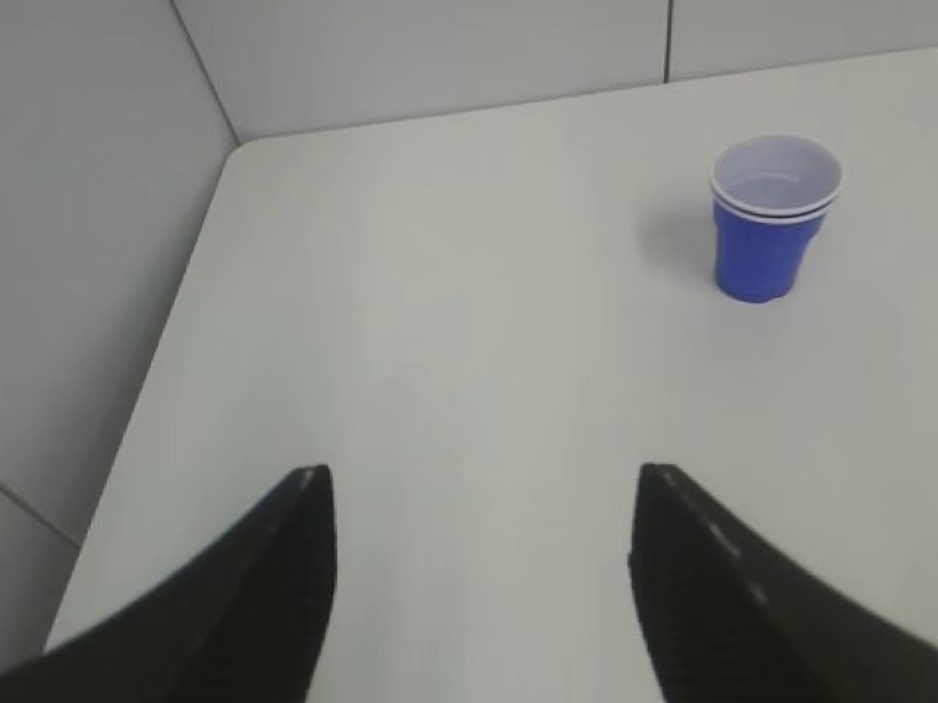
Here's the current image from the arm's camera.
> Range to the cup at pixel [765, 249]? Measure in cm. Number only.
43.1
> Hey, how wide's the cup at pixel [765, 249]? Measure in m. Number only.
0.066
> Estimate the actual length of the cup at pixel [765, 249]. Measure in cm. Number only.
10.4
